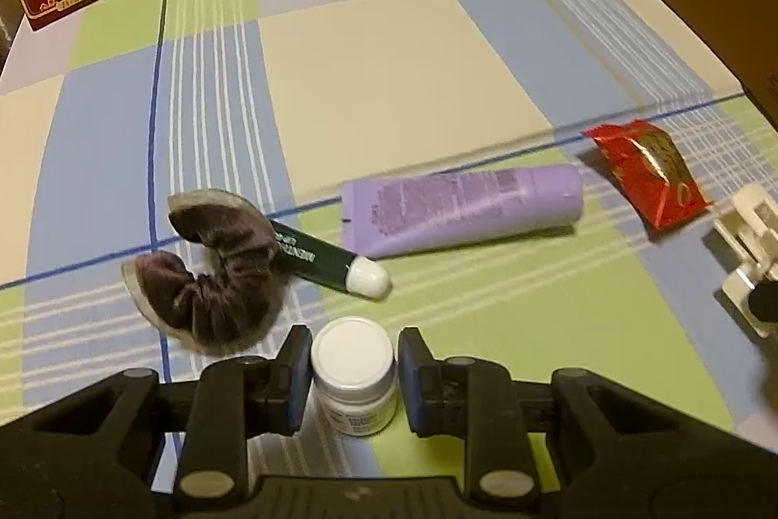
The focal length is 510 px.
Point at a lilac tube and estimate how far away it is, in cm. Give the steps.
Pixel: (464, 206)
Endpoints: (342, 221), (582, 202)
Span in the image = √((582 - 342)² + (221 - 202)²) = 241 px
Physical span ≈ 11.0 cm
Distance from the camera = focal length · physical span / span in the image = 510 · 11.0 / 241 = 23.3 cm
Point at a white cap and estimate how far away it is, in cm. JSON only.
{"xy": [369, 279], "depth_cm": 20.6}
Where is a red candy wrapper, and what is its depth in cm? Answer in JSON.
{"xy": [646, 176], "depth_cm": 22.5}
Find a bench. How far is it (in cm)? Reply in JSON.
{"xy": [396, 66], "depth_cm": 30.2}
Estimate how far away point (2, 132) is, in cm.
28.5
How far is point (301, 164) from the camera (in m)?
0.26
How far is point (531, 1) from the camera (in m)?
0.35
